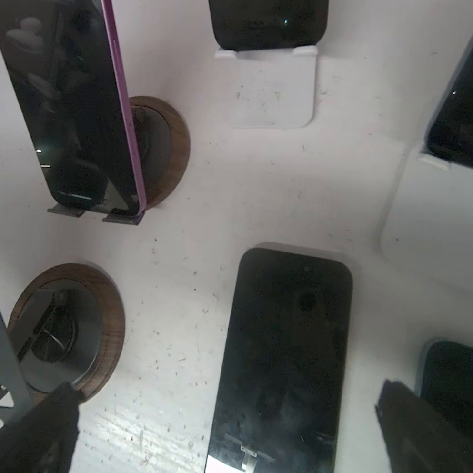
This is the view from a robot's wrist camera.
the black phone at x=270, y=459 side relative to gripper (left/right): right
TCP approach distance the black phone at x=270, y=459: 4.5cm
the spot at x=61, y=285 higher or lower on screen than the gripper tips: higher
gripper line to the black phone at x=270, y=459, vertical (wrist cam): 11.2cm down
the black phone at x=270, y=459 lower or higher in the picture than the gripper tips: lower
